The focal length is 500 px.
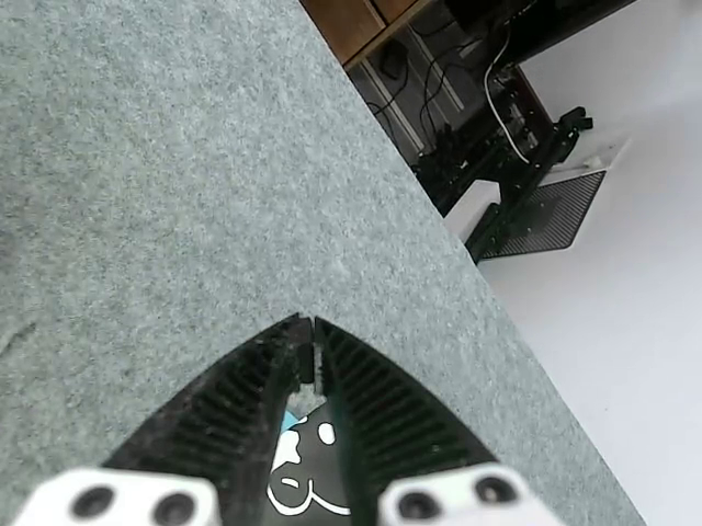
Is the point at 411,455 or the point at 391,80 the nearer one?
the point at 411,455

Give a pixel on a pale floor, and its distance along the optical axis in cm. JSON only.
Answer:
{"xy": [614, 273], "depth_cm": 93.2}

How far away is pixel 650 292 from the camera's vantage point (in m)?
0.843

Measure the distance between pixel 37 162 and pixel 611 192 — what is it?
117.7 centimetres

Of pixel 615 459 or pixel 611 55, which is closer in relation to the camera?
pixel 615 459

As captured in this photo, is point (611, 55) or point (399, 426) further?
point (611, 55)

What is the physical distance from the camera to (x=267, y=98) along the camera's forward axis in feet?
1.159

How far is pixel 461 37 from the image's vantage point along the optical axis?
1.561 metres

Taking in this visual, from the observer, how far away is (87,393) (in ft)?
0.886

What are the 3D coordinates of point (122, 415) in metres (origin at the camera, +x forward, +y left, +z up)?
(0.277, 0.123, -0.088)

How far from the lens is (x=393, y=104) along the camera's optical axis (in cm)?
138.6

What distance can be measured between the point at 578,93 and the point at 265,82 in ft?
4.627

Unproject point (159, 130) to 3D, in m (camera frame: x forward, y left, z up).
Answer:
(0.311, 0.115, 0.079)

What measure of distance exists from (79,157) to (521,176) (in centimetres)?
132.3

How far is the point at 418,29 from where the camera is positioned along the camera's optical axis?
146.7 cm

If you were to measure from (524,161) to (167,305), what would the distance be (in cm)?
136.0

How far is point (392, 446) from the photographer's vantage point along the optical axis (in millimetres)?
91

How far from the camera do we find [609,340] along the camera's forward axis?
0.817m
